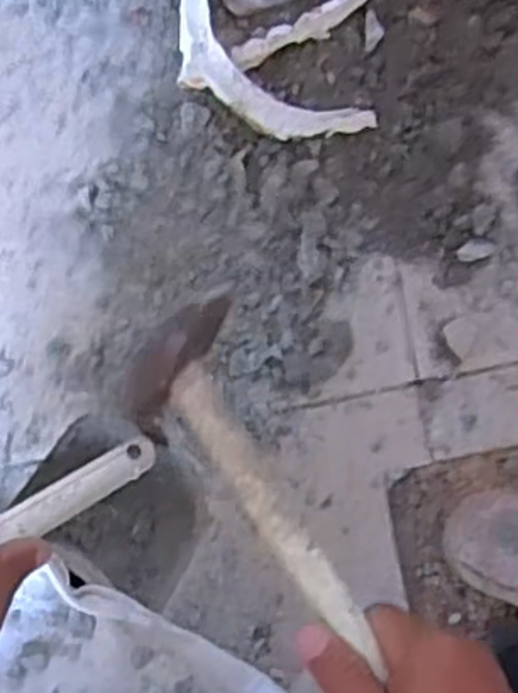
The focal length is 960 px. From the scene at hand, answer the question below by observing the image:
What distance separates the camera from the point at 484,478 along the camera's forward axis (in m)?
0.570

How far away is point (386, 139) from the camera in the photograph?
565mm

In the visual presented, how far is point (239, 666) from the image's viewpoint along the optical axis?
54.0cm

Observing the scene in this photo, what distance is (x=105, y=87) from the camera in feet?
1.845

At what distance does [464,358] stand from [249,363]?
0.127 metres

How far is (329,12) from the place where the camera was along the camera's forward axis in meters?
0.561

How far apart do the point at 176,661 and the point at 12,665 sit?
3.80 inches

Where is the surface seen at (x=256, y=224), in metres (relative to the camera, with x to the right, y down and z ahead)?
(-0.002, -0.069, 0.560)

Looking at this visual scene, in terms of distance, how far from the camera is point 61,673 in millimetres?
537

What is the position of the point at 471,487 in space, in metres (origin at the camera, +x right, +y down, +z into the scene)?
(0.123, 0.082, 0.567)

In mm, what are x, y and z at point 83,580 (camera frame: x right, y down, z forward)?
(-101, 135, 538)

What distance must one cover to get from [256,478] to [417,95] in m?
0.248

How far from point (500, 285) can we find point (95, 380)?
0.242 m

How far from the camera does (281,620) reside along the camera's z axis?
55.3 centimetres

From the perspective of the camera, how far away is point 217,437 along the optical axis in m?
0.463

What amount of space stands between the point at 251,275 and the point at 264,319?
26 mm

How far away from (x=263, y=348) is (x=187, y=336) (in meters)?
0.116

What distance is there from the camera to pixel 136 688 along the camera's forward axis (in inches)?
21.20
